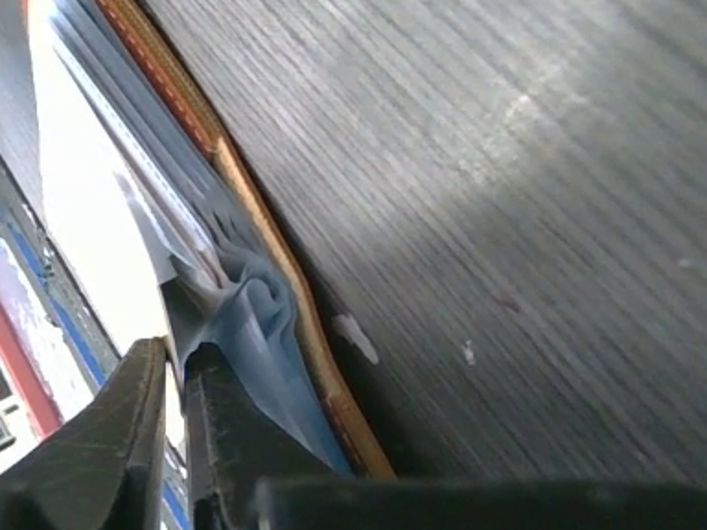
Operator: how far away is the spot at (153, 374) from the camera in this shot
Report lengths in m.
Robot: 0.119 metres.
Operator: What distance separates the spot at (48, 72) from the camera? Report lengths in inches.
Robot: 5.9 inches.
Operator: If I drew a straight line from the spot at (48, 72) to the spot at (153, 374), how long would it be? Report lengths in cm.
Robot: 6.9 centimetres.
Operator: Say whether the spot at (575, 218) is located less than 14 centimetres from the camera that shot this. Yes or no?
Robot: Yes.
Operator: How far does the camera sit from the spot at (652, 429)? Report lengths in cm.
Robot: 7.9 centimetres.
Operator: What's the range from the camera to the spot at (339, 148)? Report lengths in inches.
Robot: 3.9 inches.
